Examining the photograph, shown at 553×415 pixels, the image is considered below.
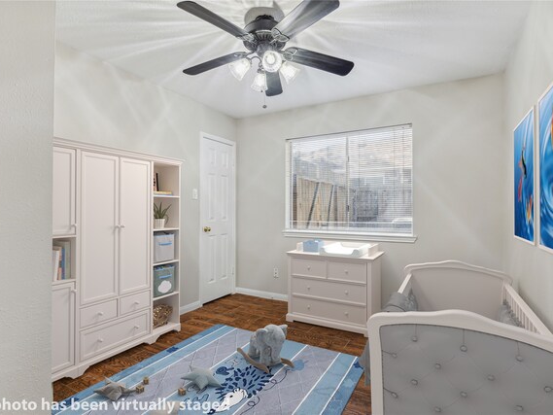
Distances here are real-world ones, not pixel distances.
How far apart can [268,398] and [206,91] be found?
9.72 ft

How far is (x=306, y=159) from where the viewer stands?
13.4ft

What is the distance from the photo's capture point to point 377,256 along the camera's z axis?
3241mm

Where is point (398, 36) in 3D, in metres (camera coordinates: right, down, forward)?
(0.89, -1.25, 2.38)

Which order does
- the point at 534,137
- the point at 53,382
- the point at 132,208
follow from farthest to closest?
the point at 132,208 > the point at 53,382 > the point at 534,137

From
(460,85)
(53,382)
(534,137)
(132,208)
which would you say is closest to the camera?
(534,137)

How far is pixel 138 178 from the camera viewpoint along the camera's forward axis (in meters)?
2.70

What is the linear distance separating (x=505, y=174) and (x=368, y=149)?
52.1 inches

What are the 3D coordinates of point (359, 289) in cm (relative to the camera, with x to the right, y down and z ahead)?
(80, 79, 313)

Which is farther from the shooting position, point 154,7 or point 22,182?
point 154,7

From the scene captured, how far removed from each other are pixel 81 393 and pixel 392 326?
2.02m

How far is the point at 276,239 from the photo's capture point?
4198mm

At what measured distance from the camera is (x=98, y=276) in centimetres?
240

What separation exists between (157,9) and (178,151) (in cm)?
172

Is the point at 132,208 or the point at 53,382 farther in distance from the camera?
the point at 132,208

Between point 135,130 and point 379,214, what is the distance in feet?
8.91

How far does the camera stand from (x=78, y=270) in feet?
7.43

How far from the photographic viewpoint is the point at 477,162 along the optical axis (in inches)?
123

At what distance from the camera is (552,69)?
5.04 ft

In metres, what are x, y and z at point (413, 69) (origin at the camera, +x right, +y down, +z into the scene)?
(1.25, -1.26, 2.96)

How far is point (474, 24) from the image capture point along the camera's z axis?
224 cm

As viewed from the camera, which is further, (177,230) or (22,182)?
(177,230)

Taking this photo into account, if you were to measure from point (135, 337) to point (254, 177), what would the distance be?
242 centimetres
